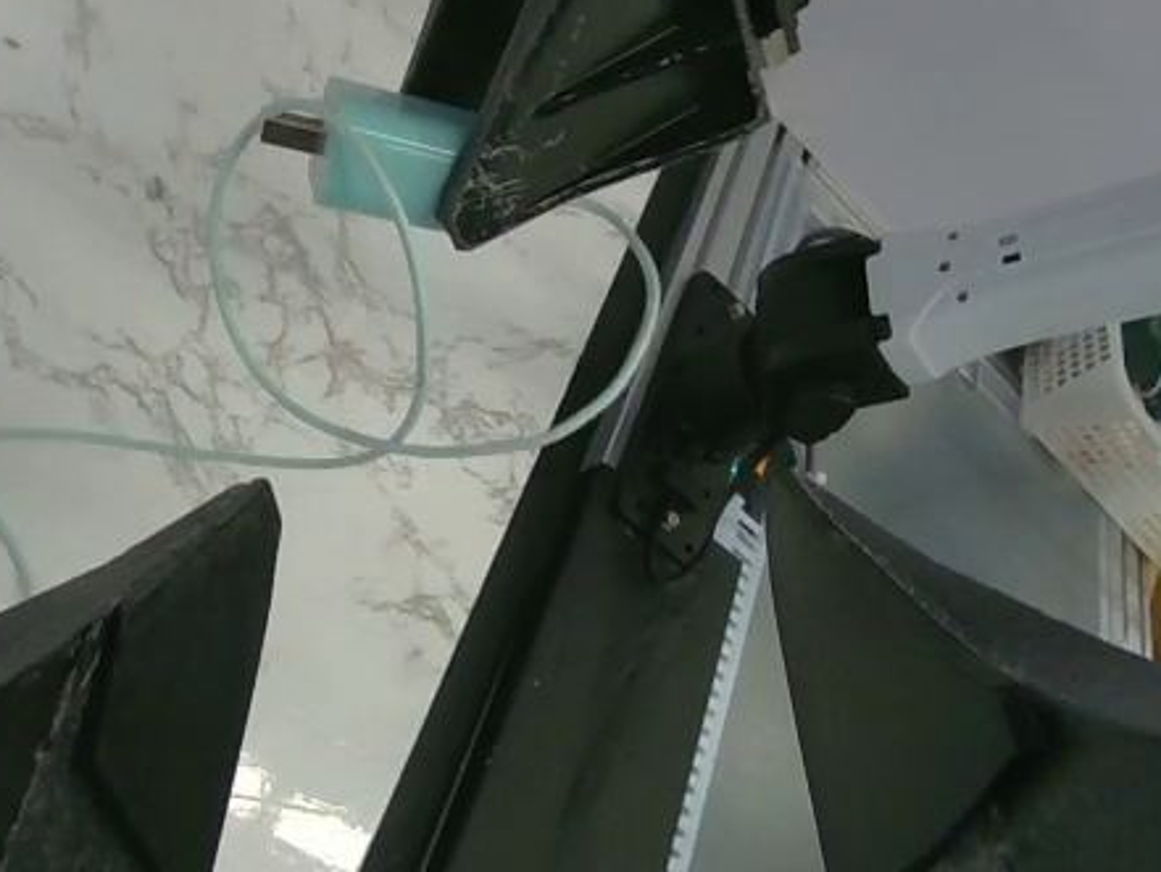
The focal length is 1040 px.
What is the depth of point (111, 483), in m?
0.401
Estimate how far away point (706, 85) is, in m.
0.248
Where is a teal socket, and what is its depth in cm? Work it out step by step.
Position in the image: (417, 135)
Edge pixels: (324, 140), (449, 172)
Apparent size = √((449 - 324)² + (172 - 140)²) = 129 px
Actual size ≈ 3.0 cm
Depth = focal length · actual size / apparent size = 1040 · 3.0 / 129 = 24.2 cm
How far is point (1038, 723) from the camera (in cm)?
6.9
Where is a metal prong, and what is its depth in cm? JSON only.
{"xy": [293, 130], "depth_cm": 24.8}
